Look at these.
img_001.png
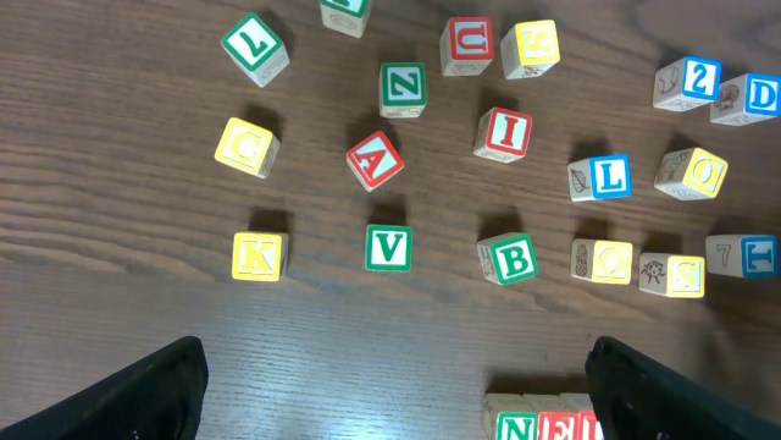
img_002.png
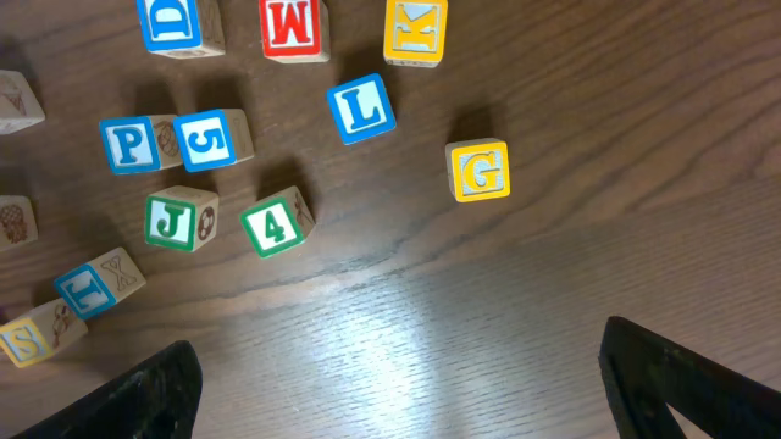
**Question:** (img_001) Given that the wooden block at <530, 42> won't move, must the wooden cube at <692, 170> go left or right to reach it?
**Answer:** Left.

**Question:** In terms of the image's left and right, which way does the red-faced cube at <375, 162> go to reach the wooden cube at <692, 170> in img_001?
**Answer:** Right.

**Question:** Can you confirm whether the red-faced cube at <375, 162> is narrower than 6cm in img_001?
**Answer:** Yep.

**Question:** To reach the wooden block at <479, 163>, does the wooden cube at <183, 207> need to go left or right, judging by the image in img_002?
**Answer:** Right.

